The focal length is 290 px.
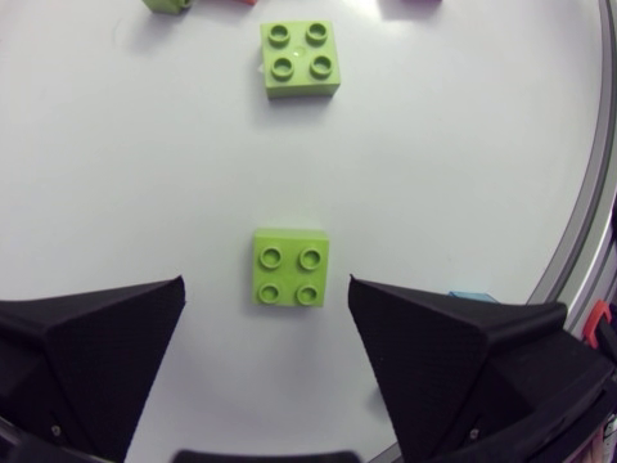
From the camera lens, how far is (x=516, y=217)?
0.148m

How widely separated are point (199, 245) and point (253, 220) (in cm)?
3.0

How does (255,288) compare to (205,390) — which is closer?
(255,288)

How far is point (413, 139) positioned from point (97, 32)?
0.618ft

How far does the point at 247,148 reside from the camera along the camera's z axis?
12.9 centimetres

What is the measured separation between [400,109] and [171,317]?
5.37 inches

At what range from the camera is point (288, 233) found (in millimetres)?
126

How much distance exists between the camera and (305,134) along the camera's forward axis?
130 mm

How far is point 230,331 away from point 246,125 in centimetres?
10.6

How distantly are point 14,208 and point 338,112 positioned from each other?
0.708ft

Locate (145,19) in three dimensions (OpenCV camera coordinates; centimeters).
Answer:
(-8.4, -11.5, 10.8)

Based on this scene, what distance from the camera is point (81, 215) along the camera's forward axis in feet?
0.417

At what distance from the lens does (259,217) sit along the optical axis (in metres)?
0.135

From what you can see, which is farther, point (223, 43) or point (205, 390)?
point (205, 390)

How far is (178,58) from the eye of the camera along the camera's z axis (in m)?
0.116

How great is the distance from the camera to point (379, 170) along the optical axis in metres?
0.136

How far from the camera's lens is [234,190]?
13.2cm

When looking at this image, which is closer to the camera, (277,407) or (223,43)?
(223,43)

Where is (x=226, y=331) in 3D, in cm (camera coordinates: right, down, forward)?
(-4.2, 5.4, 14.6)

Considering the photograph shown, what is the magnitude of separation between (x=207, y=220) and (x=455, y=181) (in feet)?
0.424

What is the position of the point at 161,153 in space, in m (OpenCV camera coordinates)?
(-0.071, -0.038, 0.125)
